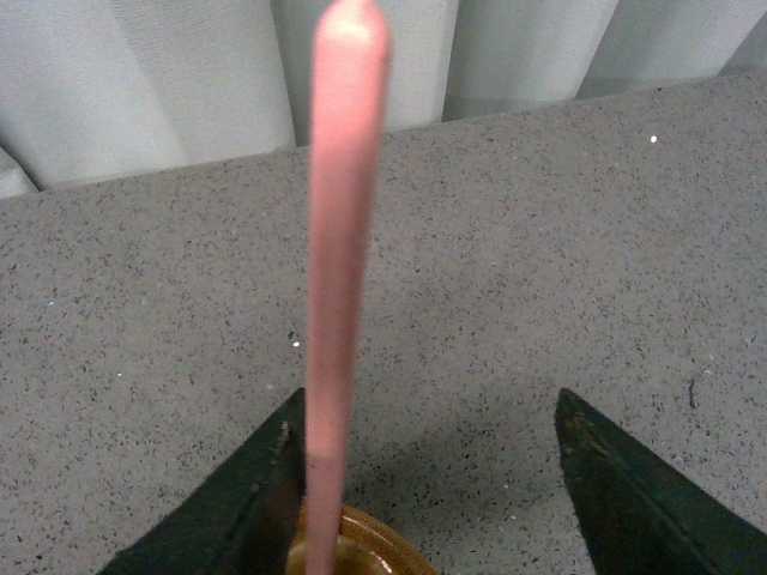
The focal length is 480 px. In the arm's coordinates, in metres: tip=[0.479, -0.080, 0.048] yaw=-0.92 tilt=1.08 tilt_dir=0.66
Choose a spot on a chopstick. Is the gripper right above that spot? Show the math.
Chopstick: pixel (345, 240)
Where the gripper would land: (405, 503)
Gap right in the image ≈ -0.011 m
Gap up in the image ≈ -0.002 m
Image right, in the arm's axes = (cos(yaw), sin(yaw)) = (cos(-0.92), sin(-0.92)) = (0.606, -0.796)
Image up, in the arm's axes = (-sin(yaw), cos(yaw)) = (0.796, 0.606)
Move = gap right * image right + gap up * image up = -0.011 * (0.606, -0.796) + (-0.002) * (0.796, 0.606) = (-0.008, 0.008) m
New position = tip + move = (0.479, -0.080) + (-0.008, 0.008) = (0.471, -0.072) m
Length of the move = sqrt((-0.008)^2 + 0.008^2) = 0.011 m
Lined up (within 0.02 m)? 0.011 < 0.02, so yes
